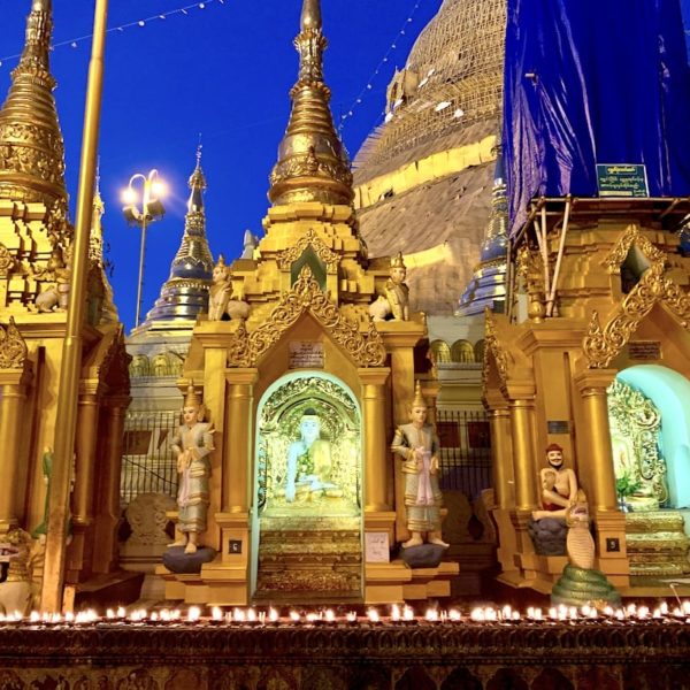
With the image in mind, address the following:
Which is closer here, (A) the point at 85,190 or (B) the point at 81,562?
(A) the point at 85,190

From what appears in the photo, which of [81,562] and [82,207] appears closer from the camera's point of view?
[82,207]

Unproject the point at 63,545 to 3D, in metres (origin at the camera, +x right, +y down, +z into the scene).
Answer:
(-2.35, 1.67, 5.92)

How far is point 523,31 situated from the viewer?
42.8 ft

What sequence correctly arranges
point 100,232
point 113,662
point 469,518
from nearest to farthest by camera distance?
1. point 113,662
2. point 469,518
3. point 100,232

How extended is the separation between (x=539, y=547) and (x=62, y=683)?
667 centimetres

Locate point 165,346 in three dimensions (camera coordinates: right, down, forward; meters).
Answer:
(-4.37, 0.04, 17.23)

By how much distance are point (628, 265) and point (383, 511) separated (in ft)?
18.1

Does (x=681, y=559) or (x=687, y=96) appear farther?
(x=687, y=96)

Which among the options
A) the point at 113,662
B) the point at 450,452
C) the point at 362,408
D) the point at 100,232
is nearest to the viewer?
the point at 113,662

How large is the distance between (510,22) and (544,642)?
43.2 ft

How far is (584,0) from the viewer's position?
40.8ft

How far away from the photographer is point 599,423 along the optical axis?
9.68 m

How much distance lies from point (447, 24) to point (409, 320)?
3362 centimetres

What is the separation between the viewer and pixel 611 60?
1220cm

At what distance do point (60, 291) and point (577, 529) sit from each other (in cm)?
824

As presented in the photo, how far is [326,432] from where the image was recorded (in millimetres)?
11531

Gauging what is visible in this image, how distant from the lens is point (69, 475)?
609 cm

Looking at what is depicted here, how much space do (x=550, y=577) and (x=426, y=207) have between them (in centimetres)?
2357

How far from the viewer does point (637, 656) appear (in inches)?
164

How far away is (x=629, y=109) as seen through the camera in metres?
11.9

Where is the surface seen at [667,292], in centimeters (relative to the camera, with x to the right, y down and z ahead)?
(456, -74, 1005)

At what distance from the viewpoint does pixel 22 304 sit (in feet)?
37.6
